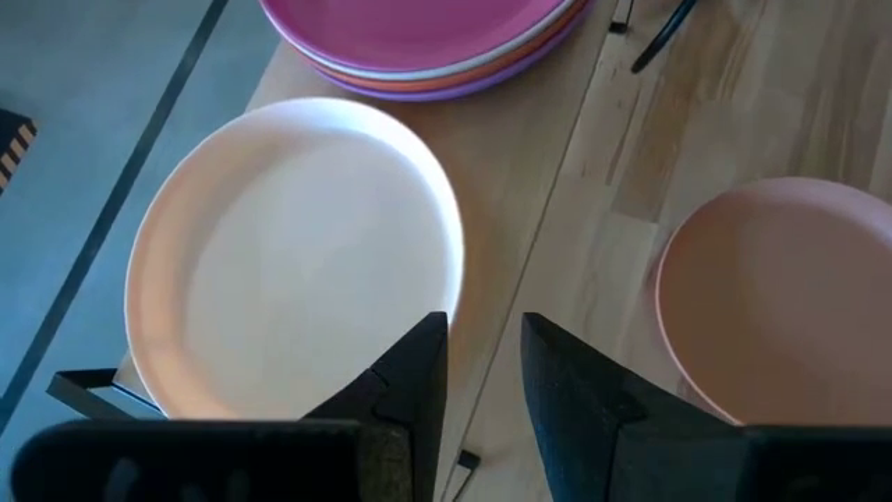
**Question:** What's the lateral misalignment of the plate at (298, 253) relative to the jaws? Use centimeters.
**Answer:** left 9.3

**Question:** What's the along-axis gap between the gripper tips and the plate at (298, 253)? Use centimeters. Digits only.
**Answer:** 13.6

